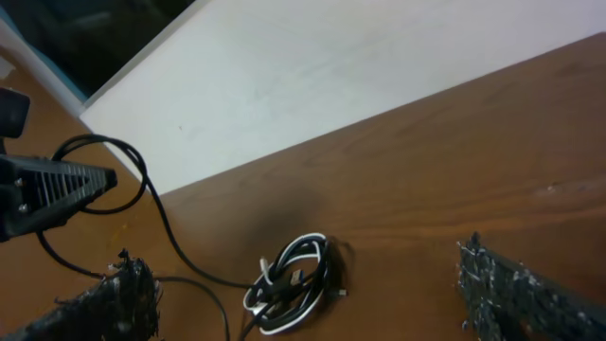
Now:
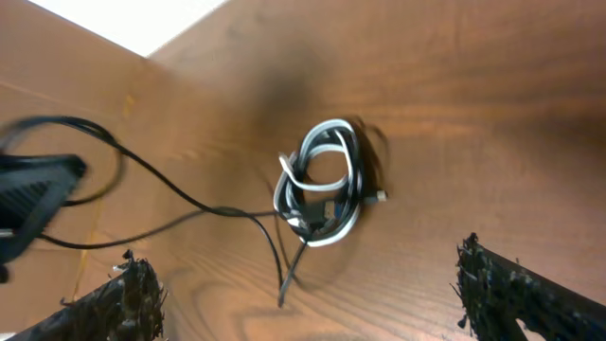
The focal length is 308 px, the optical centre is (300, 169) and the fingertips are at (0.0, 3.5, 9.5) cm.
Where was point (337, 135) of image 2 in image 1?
[313, 244]
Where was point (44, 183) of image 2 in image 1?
[82, 178]
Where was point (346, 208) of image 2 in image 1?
[309, 293]
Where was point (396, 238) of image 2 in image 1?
[353, 329]
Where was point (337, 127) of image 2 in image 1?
[315, 238]
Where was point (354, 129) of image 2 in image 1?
[328, 242]
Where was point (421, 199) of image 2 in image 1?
[377, 294]
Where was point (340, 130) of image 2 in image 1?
[316, 239]
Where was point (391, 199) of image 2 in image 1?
[351, 295]
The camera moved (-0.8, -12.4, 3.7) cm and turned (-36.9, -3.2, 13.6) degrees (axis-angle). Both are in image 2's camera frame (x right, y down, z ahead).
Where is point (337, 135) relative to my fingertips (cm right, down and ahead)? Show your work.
Same point in image 1: (313, 244)
Lens distortion: small
Without the rotation = (313, 244) rotated by (36.9, 3.2, -13.6) degrees = (325, 31)
Shift in y = 31 - 135 = -104 px
Pixels from centre = 31 - 169 = -138 px
Depth = (focal length * move down - pixels from centre * move ahead) / shift = (308 * (-12.4) - (-138) * 3.7) / (-104) = (-3819.2 - (-510.6)) / (-104) = -3308.6 / (-104) = 31.8 cm
Right of the camera = (x - centre x) * depth / focal length = (337 - 300) * 31.8 / 308 = 3.8 cm
Down from the camera = (y - centre y) * depth / focal length = (135 - 169) * 31.8 / 308 = -3.5 cm
From the fingertips = (right, down, depth) - fingertips = (3.8, -3.5, 31.8) - (0.0, 3.5, 9.5) = (3.8, -7.0, 22.3) cm
Between the fingers? no
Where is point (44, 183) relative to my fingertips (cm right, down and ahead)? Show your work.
Same point in image 1: (82, 178)
Lens distortion: small
Without the rotation = (82, 178) rotated by (36.9, 3.2, -13.6) degrees = (61, 21)
Shift in y = 21 - 183 = -162 px
Pixels from centre = 21 - 169 = -148 px
Depth = (focal length * move down - pixels from centre * move ahead) / shift = (308 * (-12.4) - (-148) * 3.7) / (-162) = (-3819.2 - (-547.6)) / (-162) = -3271.6 / (-162) = 20.2 cm
Right of the camera ~ -17.0 cm
Down from the camera ~ 0.9 cm
From the fingertips = (right, down, depth) - fingertips = (-17.0, 0.9, 20.2) - (0.0, 3.5, 9.5) = (-17.0, -2.6, 10.7) cm
Between the fingers? no
